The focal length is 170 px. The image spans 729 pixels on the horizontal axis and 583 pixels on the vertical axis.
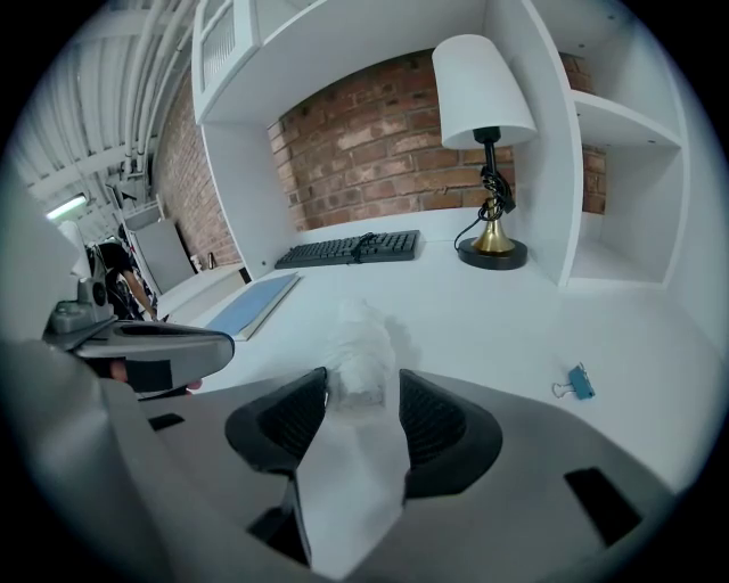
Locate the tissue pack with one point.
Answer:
(359, 347)

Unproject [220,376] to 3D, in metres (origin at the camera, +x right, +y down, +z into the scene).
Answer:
(-0.181, 0.112, 0.165)

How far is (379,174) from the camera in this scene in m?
0.458

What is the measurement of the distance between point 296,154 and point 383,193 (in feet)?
1.202

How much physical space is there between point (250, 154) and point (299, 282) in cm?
46.1

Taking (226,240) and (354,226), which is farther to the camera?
(226,240)

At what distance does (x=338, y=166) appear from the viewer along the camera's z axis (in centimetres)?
49.0

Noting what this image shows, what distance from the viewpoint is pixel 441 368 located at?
131 millimetres

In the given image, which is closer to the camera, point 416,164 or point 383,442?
point 383,442

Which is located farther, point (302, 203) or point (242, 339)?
point (302, 203)

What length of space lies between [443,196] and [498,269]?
289 mm

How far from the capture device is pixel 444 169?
38.1cm

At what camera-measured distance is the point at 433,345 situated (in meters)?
0.154

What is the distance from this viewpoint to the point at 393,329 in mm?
186

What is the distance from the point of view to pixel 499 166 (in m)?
0.316

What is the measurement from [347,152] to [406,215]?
284mm

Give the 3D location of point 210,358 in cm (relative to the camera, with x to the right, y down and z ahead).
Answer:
(-10.3, 4.8, 8.8)

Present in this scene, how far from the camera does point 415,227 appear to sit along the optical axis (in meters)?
0.425
